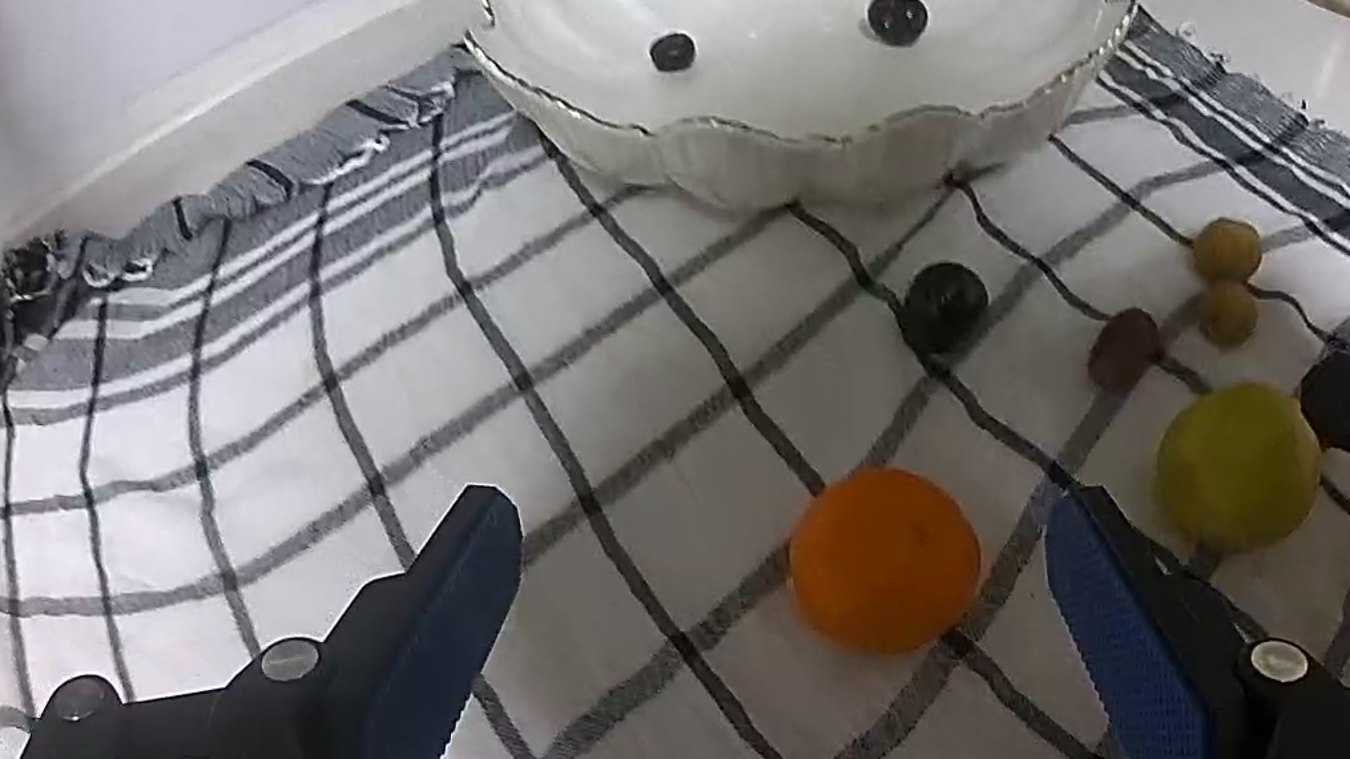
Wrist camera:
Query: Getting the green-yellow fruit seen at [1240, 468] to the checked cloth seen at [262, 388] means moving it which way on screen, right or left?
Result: Left.
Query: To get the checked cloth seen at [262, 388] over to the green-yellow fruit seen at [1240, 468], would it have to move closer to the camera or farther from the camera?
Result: Closer.
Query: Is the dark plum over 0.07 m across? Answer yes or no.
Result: No.
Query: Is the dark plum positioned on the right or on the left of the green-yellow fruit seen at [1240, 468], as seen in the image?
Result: Left.
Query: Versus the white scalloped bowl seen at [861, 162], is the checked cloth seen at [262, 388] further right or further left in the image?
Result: Left.
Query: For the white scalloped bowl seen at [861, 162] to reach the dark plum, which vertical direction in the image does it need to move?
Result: Down.
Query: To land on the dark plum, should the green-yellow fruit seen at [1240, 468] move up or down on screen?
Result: Up.
